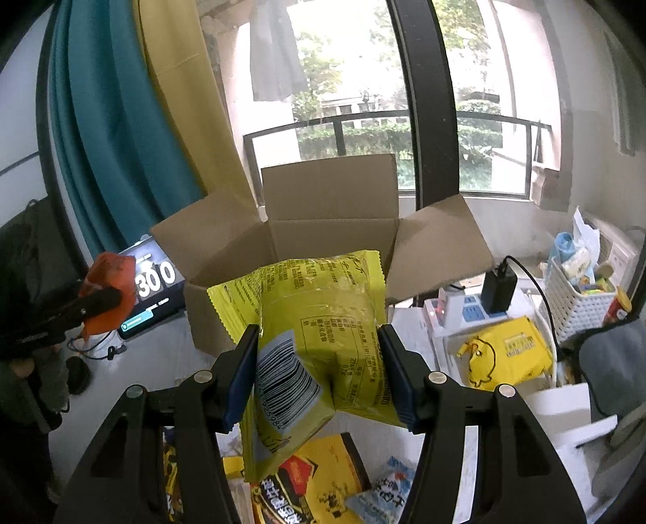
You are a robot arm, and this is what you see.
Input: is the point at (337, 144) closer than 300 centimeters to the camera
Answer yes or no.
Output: Yes.
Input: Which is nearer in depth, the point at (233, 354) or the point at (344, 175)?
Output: point at (233, 354)
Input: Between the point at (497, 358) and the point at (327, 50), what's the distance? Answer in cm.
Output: 194.4
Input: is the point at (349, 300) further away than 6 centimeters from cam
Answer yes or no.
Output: Yes.
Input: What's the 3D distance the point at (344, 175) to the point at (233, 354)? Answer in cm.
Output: 37.9
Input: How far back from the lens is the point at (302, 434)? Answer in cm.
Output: 8.2
